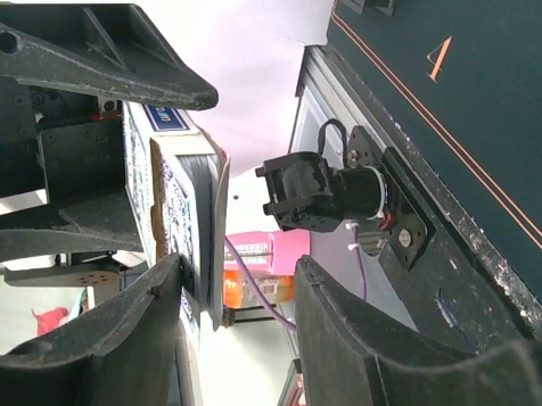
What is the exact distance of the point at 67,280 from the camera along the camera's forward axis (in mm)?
501

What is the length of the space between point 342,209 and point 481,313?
17.4cm

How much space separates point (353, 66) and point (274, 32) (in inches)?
6.72

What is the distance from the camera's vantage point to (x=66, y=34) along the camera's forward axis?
0.628ft

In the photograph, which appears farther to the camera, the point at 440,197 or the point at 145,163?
the point at 440,197

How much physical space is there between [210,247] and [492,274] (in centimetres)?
34.5

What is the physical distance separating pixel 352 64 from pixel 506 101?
27.4 centimetres

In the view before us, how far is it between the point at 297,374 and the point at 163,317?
2.733 feet

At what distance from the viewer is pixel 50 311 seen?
272.8 centimetres

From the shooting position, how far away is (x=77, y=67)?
0.165 m

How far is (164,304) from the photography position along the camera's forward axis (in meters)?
0.113

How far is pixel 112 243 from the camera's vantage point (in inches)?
8.09

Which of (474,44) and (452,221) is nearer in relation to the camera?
(474,44)

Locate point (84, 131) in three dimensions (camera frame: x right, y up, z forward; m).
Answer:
(-0.095, 0.037, 0.222)

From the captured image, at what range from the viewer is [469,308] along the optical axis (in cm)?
42.7

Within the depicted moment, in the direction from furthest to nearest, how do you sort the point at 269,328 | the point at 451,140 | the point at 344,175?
the point at 269,328 > the point at 344,175 > the point at 451,140

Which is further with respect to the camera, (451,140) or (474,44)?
(451,140)

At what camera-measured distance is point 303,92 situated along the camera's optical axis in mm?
793

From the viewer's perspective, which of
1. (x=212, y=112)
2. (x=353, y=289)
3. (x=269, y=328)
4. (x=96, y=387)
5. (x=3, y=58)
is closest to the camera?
(x=96, y=387)

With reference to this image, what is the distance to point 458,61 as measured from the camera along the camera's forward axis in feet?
1.356

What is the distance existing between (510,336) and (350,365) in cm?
37.0

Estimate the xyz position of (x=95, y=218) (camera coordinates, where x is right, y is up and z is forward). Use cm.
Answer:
(-8.6, -0.8, 21.2)

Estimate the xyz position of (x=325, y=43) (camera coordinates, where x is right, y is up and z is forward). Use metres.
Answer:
(0.082, 0.244, 0.689)
